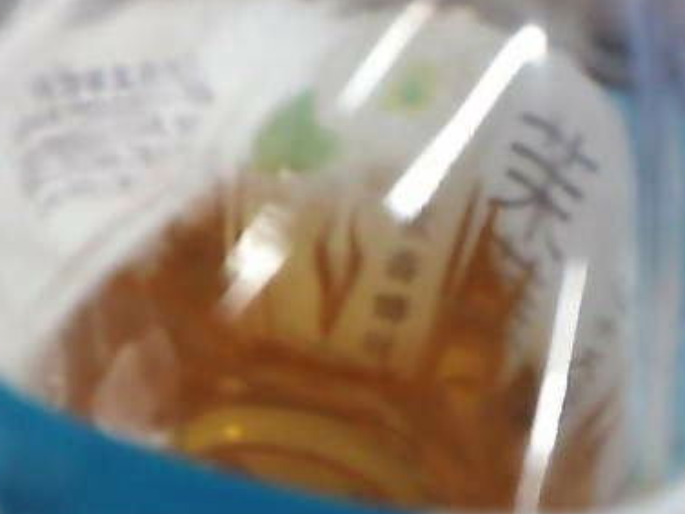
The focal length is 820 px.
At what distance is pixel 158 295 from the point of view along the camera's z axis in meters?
0.182

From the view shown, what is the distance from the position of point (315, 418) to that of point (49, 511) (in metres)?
0.082

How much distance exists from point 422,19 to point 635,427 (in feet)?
0.422

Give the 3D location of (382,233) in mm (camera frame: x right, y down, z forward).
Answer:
(10, -6, 200)

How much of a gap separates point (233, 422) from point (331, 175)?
86 millimetres

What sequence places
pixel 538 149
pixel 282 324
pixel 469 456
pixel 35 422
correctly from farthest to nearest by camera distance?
pixel 538 149
pixel 282 324
pixel 469 456
pixel 35 422

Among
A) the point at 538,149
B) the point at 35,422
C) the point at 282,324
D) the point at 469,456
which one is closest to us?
the point at 35,422

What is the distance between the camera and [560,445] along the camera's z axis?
167 millimetres

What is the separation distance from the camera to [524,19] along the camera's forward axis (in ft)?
0.769

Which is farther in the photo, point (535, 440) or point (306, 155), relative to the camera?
point (306, 155)

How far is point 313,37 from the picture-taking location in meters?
0.244

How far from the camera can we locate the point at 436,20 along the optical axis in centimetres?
23.8

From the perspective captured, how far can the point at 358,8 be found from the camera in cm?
24.7

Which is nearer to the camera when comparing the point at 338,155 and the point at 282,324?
the point at 282,324

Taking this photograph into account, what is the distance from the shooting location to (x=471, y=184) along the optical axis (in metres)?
0.209

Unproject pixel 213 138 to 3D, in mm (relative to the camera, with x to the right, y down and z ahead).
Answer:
(-36, -33, 228)

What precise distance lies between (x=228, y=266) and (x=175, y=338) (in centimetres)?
2.7

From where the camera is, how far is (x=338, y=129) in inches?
8.87

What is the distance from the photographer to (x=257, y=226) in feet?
0.663

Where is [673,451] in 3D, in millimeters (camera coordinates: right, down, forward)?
(67, 39, 173)

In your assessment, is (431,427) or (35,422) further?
(431,427)

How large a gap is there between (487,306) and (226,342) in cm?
6.0
